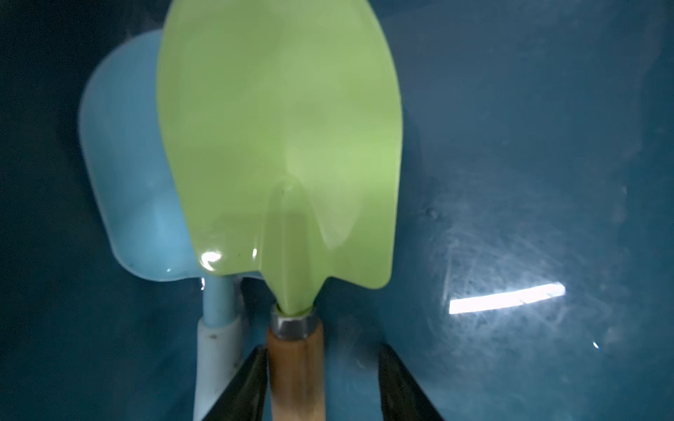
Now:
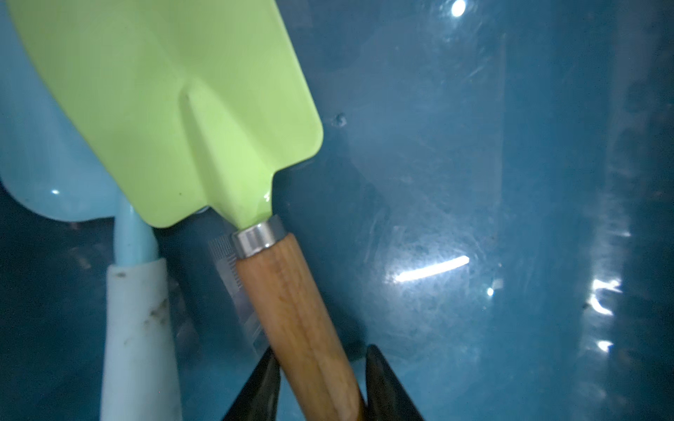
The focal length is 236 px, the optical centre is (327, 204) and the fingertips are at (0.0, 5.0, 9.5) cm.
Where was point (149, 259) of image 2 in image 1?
[233, 318]
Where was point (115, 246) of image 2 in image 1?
[204, 307]
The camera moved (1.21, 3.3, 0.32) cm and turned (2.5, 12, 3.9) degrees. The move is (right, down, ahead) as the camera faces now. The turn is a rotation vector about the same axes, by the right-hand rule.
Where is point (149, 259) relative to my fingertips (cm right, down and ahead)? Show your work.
In image 1: (233, 318)
Lens distortion: small
With the camera's turn undone = (233, 318) rotated by (-2.5, -12, -3.9) degrees = (176, 354)
Parallax in y = 354 - 259 = 95 px
Pixels from centre = 354 - 204 = 150 px
Depth = (focal length * move down - pixels from centre * move ahead) / parallax = (236 * 3.3 - 150 * 0.32) / 95 = (778.8 - 48) / 95 = 730.8 / 95 = 7.7 cm
Right of the camera = (x - centre x) * depth / focal length = (149 - 327) * 7.7 / 236 = -5.8 cm
Down from the camera = (y - centre y) * depth / focal length = (259 - 204) * 7.7 / 236 = 1.8 cm
Offset = (right, down, depth) - fingertips = (-5.8, 1.8, 7.7) - (0.0, 5.0, 9.5) = (-5.8, -3.2, -1.8) cm
Is that point where the fingertips would close? no
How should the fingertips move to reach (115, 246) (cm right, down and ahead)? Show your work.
In image 1: (204, 307)
Lens distortion: small
With the camera's turn undone = (204, 307) rotated by (-2.5, -12, -3.9) degrees = (138, 347)
Parallax in y = 347 - 246 = 101 px
Pixels from centre = 347 - 204 = 143 px
Depth = (focal length * move down - pixels from centre * move ahead) / parallax = (236 * 3.3 - 143 * 0.32) / 101 = (778.8 - 45.76) / 101 = 733.04 / 101 = 7.3 cm
Right of the camera = (x - centre x) * depth / focal length = (115 - 327) * 7.3 / 236 = -6.6 cm
Down from the camera = (y - centre y) * depth / focal length = (246 - 204) * 7.3 / 236 = 1.3 cm
Offset = (right, down, depth) - fingertips = (-6.6, 1.3, 7.3) - (0.0, 5.0, 9.5) = (-6.6, -3.7, -2.2) cm
Is that point where the fingertips would close? no
